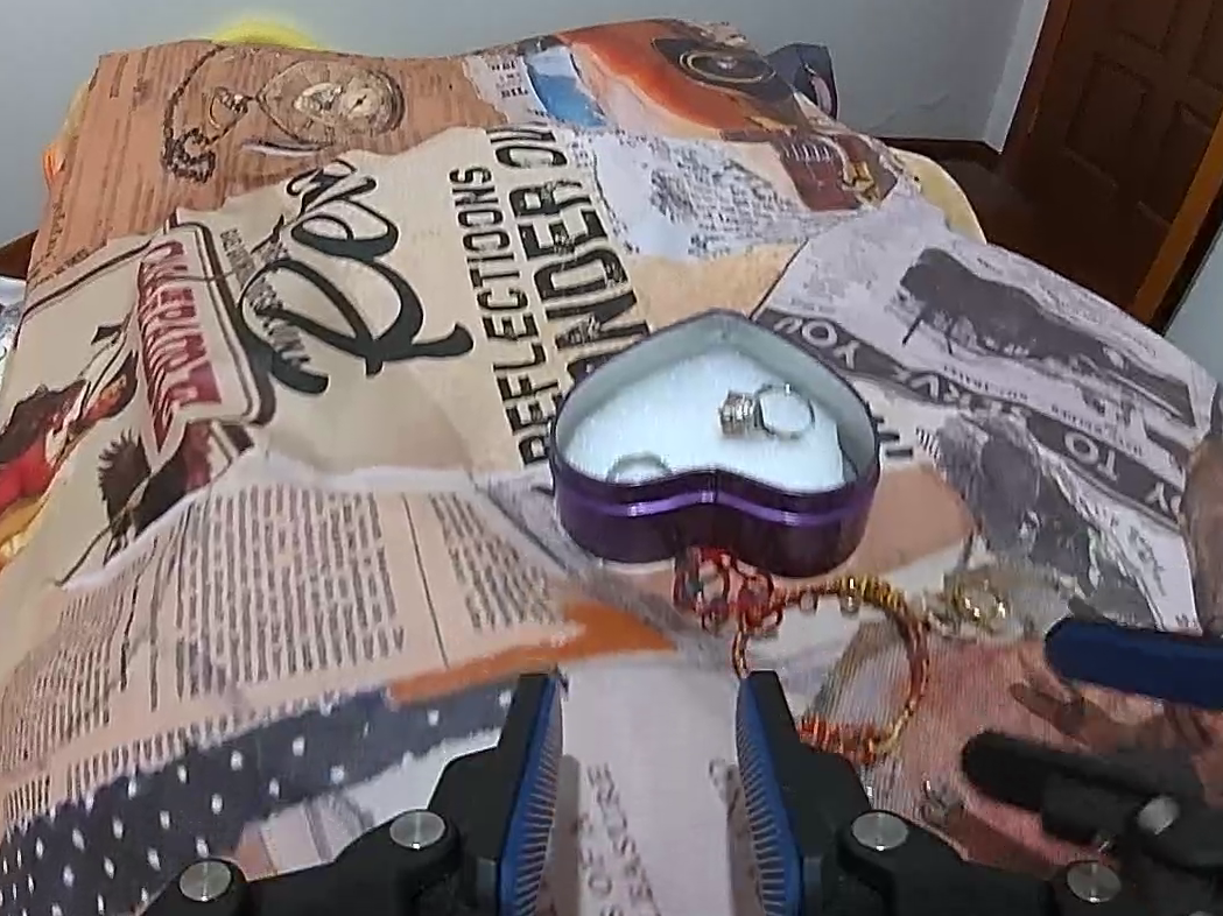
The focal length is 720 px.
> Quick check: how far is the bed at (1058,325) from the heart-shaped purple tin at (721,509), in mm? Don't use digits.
two hundred forty-eight millimetres
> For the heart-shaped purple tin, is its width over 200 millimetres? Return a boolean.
false
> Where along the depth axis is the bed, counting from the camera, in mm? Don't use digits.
three hundred twenty-four millimetres
